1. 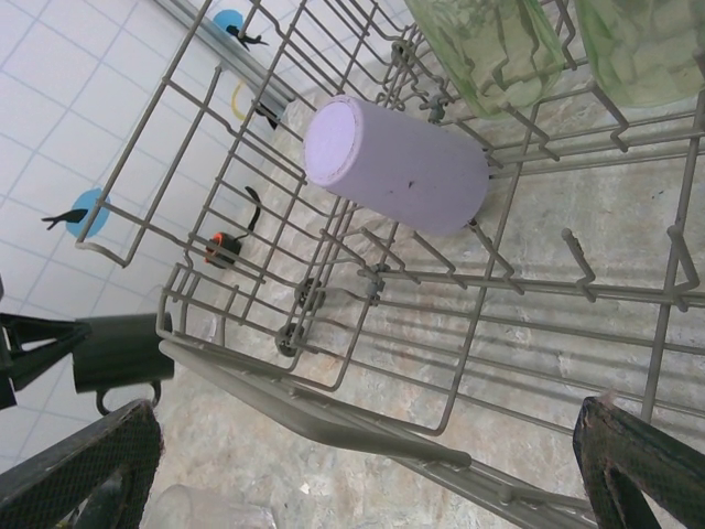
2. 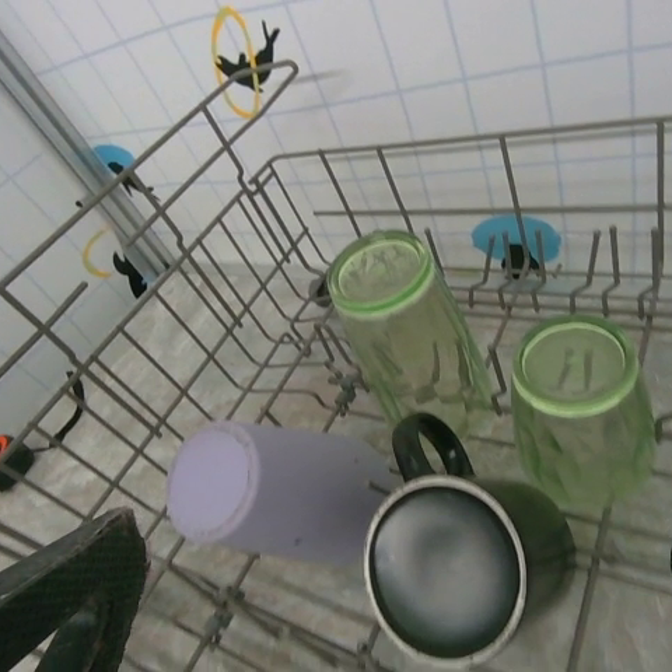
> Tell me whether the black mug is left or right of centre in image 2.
right
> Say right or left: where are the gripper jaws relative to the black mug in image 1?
right
